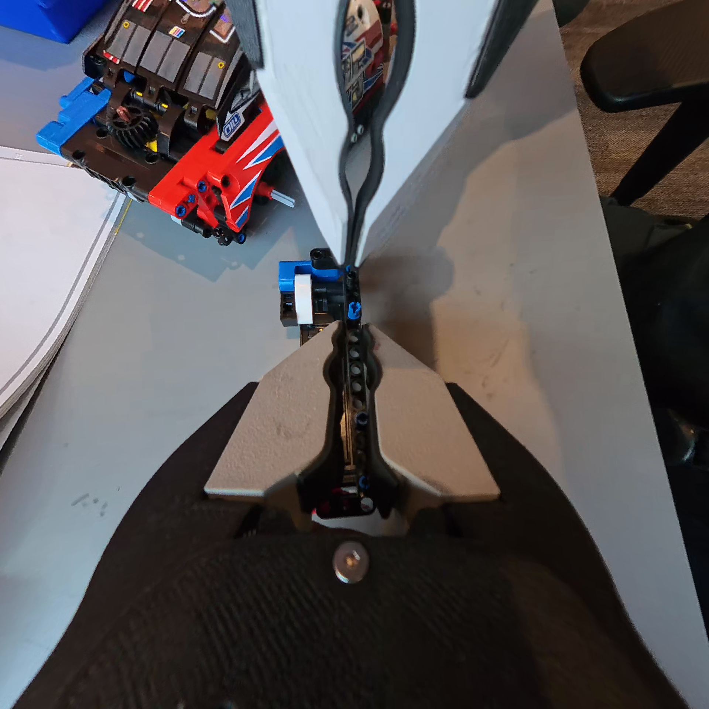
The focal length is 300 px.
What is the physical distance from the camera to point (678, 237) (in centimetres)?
22.6

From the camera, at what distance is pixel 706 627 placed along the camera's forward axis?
15.5cm

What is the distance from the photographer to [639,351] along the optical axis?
0.635 ft

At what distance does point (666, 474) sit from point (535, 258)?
128mm

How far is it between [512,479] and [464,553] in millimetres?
24

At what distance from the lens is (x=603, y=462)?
146mm

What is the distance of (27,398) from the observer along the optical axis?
15.5cm

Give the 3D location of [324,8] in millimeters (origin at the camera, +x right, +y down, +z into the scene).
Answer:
(-7, -83, 71)

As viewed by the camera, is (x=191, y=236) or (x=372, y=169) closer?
(x=372, y=169)

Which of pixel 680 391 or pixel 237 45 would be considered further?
pixel 680 391

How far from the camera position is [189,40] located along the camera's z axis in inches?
5.45

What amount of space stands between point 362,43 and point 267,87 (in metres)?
0.149

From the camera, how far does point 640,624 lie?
12.7 centimetres

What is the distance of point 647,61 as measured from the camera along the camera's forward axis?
244 mm

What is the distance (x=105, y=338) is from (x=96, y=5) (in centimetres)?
29.0

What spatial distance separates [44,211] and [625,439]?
1.190 feet

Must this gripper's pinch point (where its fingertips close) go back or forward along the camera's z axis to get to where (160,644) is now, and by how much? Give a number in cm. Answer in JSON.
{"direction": "back", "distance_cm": 11.1}

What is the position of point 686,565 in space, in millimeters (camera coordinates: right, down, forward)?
(148, 94, 133)

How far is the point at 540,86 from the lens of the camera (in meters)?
0.218

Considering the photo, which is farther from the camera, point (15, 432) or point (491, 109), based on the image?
point (491, 109)

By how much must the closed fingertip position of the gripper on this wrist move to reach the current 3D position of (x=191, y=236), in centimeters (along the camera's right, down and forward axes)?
(-10.1, -5.9, 3.4)

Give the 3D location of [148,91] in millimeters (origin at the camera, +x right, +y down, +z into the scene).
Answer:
(-99, -127, 143)

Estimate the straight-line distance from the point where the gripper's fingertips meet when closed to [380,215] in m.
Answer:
0.059

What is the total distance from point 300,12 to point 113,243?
0.178 meters

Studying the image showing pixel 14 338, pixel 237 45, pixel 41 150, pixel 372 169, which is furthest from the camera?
pixel 41 150

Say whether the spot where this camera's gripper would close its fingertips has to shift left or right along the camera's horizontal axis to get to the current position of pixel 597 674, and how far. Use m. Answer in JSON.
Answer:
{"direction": "right", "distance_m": 0.032}

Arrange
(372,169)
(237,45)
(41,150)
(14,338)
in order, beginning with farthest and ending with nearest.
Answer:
(41,150), (14,338), (237,45), (372,169)
